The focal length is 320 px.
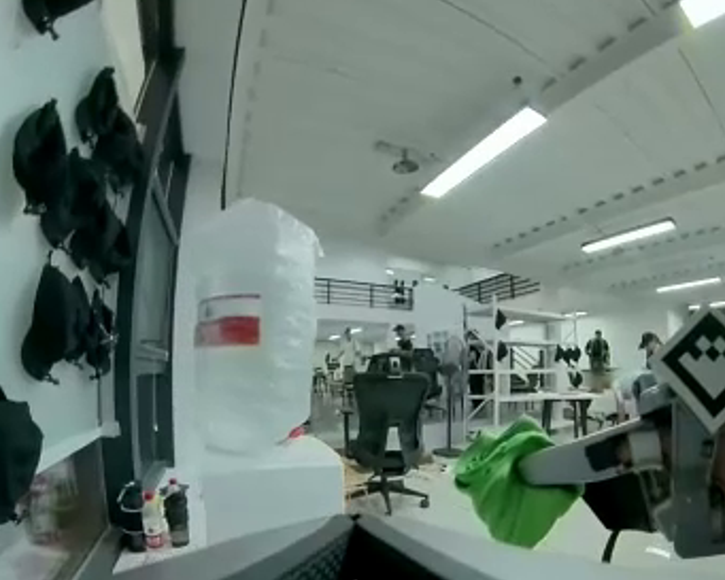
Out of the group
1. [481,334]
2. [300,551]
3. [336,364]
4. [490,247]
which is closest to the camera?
[300,551]

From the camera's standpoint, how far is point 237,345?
0.560 metres

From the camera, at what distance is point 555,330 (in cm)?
436.7

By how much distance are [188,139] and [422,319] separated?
393.4 cm

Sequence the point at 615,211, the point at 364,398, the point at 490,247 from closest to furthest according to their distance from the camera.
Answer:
the point at 364,398
the point at 615,211
the point at 490,247

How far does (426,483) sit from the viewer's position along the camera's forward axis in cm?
234.1

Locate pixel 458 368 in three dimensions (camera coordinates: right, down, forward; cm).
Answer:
(122.0, 96.7, 388.1)

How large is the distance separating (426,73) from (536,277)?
374.7 cm

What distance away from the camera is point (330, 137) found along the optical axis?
2.584m

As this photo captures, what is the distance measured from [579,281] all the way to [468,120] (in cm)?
347.1

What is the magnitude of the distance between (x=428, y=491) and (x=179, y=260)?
99.11 inches

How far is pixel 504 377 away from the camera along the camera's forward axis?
3.749 metres

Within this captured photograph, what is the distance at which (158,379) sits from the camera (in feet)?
5.565

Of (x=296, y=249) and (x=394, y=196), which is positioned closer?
(x=296, y=249)

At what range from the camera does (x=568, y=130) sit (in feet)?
7.384

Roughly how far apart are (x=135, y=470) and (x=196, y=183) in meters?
1.989

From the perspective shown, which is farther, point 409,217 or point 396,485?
point 409,217

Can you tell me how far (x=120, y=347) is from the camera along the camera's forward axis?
0.958m

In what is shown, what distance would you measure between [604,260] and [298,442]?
532.1cm

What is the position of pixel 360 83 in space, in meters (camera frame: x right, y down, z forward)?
(-0.005, -1.390, 2.051)

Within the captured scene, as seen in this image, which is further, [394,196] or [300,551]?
[394,196]

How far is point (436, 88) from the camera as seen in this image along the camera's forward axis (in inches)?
81.22

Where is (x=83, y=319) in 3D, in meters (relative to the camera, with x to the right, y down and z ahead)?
(-0.690, 0.043, 0.643)
